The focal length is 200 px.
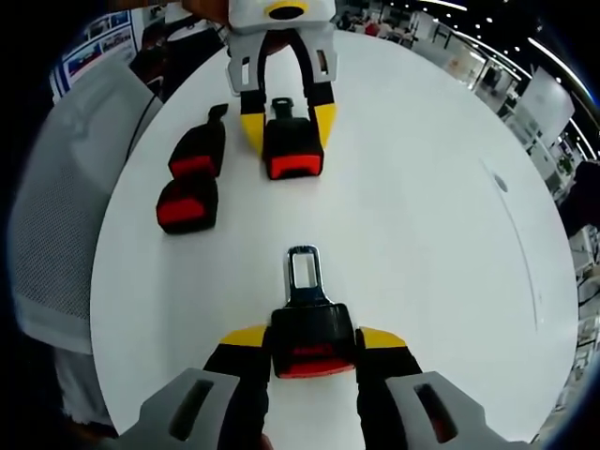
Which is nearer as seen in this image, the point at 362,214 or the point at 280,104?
the point at 362,214

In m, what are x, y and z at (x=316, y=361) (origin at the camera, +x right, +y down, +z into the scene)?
(0.006, 0.072, 0.095)

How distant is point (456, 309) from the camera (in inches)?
5.33

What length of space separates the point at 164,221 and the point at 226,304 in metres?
0.085

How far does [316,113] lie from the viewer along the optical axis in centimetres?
16.4

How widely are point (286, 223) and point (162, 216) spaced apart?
0.347 ft

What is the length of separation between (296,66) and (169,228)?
0.427 m

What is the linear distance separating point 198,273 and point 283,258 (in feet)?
0.234

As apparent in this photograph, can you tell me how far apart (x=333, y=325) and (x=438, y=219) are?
0.154m

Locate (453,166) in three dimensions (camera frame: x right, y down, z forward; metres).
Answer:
(0.208, -0.094, 0.214)

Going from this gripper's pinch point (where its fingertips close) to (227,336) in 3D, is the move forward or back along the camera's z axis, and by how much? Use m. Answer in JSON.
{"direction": "back", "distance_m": 0.041}

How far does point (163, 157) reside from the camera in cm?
19.4

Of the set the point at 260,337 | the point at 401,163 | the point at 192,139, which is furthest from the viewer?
the point at 401,163

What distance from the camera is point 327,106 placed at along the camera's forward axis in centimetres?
16.2

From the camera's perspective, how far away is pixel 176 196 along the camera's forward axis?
5.23 inches

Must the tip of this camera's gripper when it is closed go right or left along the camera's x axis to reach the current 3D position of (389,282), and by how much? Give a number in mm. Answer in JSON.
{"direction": "right", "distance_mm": 62}

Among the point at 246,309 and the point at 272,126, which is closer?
the point at 246,309

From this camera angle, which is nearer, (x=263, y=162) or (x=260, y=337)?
(x=260, y=337)

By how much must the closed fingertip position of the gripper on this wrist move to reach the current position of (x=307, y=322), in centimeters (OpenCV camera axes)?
(-0.3, -0.9, -1.7)

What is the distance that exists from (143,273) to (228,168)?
134 mm

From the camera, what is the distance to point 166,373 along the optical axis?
0.101 m

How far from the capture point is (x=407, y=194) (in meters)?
0.184

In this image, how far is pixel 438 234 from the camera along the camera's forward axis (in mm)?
166

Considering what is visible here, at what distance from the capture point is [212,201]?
0.481ft

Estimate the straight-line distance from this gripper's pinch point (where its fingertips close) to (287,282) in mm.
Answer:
35

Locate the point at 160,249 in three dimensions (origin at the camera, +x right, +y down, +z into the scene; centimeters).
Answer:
(-13.3, 1.6, 14.6)

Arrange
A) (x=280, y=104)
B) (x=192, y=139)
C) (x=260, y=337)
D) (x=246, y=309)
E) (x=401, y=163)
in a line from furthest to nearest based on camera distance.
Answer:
(x=280, y=104) > (x=401, y=163) > (x=192, y=139) > (x=246, y=309) > (x=260, y=337)
